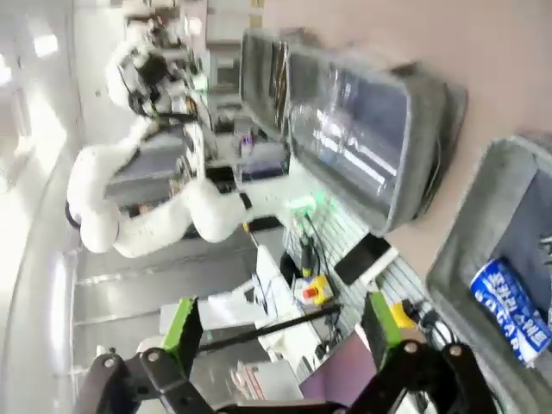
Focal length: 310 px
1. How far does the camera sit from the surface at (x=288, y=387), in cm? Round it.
Around 111 cm.
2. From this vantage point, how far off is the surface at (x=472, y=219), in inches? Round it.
I'd say 13 in.
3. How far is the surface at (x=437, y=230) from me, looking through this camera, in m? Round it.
0.42 m.
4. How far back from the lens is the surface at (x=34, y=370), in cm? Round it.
About 172 cm from the camera.
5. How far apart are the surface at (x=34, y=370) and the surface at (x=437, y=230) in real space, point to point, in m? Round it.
Around 2.84 m, point to point.
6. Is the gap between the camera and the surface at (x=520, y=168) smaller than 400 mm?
yes
